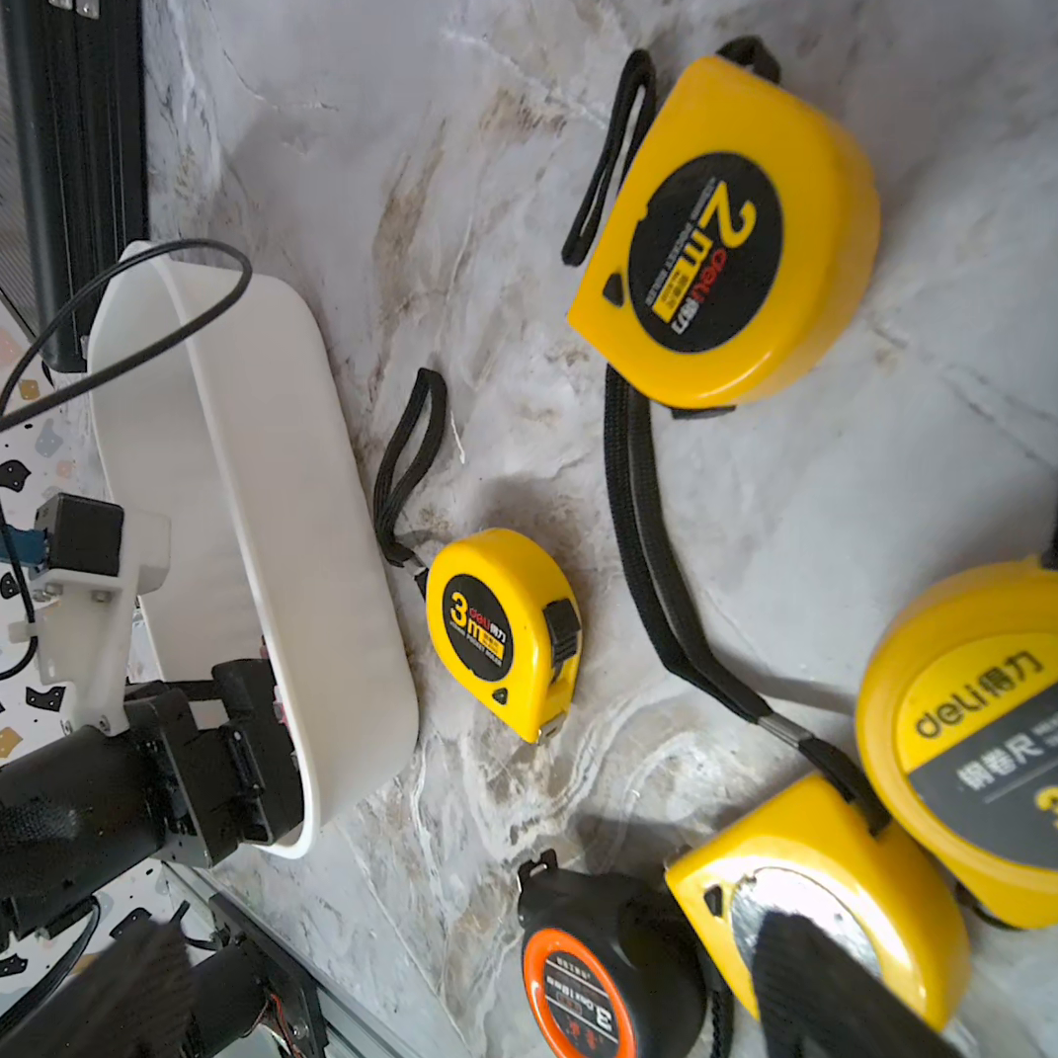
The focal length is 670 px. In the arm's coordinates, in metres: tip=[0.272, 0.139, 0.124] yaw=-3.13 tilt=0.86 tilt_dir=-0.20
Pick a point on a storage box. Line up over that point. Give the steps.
Storage box: pixel (280, 475)
Spot straight below the gripper: (815, 700)
Error right in the picture ≈ -0.182 m
Error up in the picture ≈ 0.033 m
Picture right, in the arm's axes = (cos(yaw), sin(yaw)) = (cos(-3.13), sin(-3.13)) = (-1.000, -0.012)
Picture up, in the arm's axes = (-sin(yaw), cos(yaw)) = (0.012, -1.000)
Move = error right × picture right + error up × picture up = -0.182 × (-1.000, -0.012) + 0.033 × (0.012, -1.000) = (0.182, -0.031) m
New position = tip + move = (0.272, 0.139) + (0.182, -0.031) = (0.454, 0.108) m
Distance to move = √(0.182² + (-0.031)²) = 0.185 m
Lined up already (within 0.02 m)? 0.185 ≥ 0.02, so no
